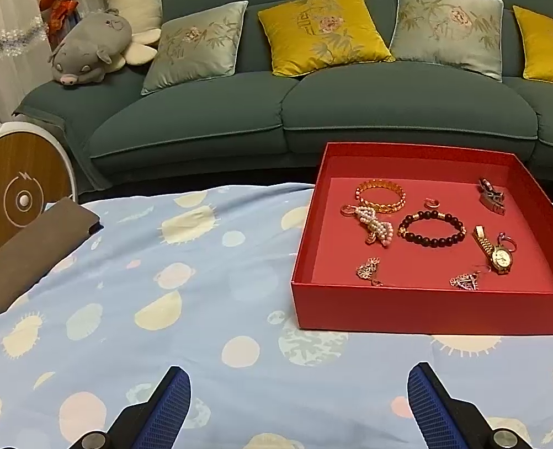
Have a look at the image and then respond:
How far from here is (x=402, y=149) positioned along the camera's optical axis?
1.241ft

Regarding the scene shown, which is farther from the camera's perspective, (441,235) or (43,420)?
(441,235)

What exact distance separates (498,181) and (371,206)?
0.179 meters

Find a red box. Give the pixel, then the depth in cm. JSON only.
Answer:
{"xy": [441, 306], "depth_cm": 20.0}

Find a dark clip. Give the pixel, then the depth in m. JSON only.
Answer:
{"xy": [490, 197], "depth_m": 0.336}

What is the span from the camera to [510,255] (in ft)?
0.832

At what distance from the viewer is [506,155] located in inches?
13.45

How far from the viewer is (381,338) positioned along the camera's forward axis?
8.90 inches

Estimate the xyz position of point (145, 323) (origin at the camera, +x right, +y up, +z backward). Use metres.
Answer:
(-0.109, -0.077, -0.258)

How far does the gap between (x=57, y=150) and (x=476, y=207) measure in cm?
119.9

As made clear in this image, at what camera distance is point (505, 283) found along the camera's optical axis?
9.64 inches

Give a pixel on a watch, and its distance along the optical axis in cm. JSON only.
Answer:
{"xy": [498, 254], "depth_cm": 25.6}

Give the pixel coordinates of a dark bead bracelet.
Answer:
(431, 231)

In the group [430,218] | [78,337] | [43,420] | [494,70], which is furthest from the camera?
[494,70]

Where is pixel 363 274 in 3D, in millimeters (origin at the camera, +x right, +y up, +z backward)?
(72, -41, -275)

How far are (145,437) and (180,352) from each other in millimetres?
190

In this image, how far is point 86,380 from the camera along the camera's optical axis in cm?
23.2

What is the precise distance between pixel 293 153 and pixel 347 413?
824 mm

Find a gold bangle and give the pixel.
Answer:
(381,194)

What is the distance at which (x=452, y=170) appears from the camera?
37.5 cm

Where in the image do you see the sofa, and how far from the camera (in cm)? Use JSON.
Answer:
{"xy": [409, 105], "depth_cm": 78.6}

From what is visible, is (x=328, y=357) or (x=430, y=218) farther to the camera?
(x=430, y=218)

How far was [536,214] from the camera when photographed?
282 millimetres
